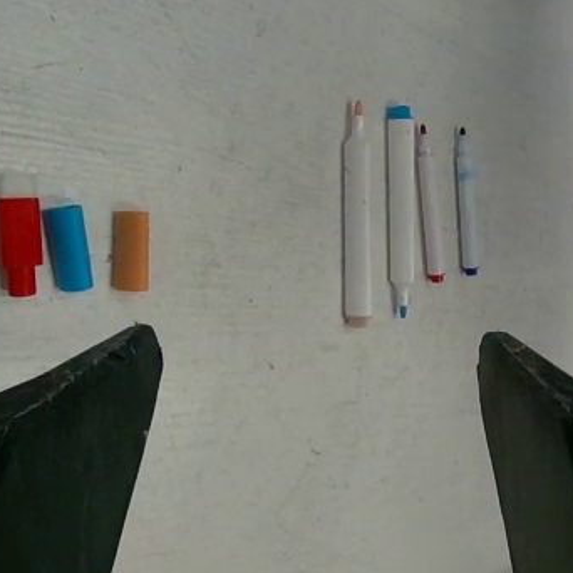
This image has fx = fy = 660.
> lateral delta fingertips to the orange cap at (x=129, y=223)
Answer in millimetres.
left: 74
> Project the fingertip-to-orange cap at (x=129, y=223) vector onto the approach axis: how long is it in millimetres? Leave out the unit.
89
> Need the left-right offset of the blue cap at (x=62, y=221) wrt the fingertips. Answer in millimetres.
left: 92
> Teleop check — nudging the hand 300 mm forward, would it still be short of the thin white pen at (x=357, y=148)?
No.
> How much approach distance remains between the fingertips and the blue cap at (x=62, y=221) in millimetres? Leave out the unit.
76
